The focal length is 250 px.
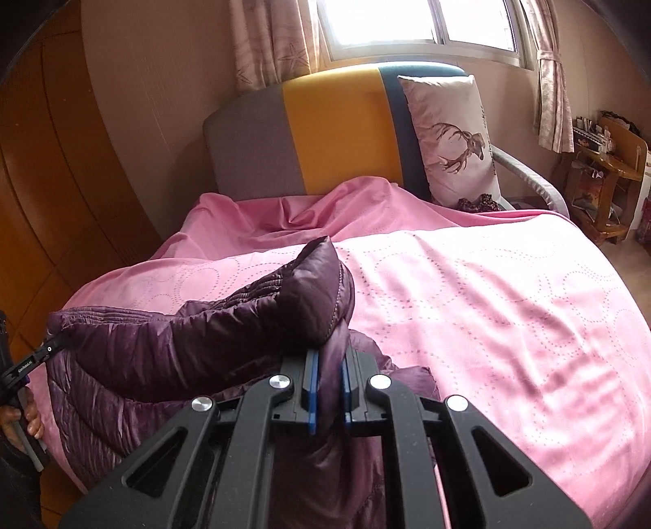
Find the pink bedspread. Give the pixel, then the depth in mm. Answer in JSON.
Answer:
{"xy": [488, 305], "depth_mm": 281}

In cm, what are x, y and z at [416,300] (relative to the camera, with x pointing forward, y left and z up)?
(32.1, -12.4, -3.6)

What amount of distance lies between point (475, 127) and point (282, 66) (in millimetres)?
822

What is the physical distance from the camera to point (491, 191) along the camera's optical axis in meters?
0.76

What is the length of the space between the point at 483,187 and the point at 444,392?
32.57 inches

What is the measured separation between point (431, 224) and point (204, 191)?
1.21m

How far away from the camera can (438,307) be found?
1.007ft

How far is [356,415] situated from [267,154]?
100.4 cm

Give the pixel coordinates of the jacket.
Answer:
[183,337]

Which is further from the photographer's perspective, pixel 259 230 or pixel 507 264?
pixel 259 230

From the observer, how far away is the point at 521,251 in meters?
0.33

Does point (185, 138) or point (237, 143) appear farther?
point (185, 138)

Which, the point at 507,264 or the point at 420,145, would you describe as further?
the point at 420,145

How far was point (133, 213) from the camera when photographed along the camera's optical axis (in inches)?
49.81

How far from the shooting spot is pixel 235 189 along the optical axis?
97.6 cm

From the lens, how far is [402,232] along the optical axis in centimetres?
44.0

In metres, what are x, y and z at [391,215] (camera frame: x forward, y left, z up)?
(0.755, -0.209, 0.181)

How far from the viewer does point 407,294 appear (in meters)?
0.33

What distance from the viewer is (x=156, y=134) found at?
1.03 meters

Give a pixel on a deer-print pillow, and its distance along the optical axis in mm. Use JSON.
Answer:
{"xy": [452, 138], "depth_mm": 691}
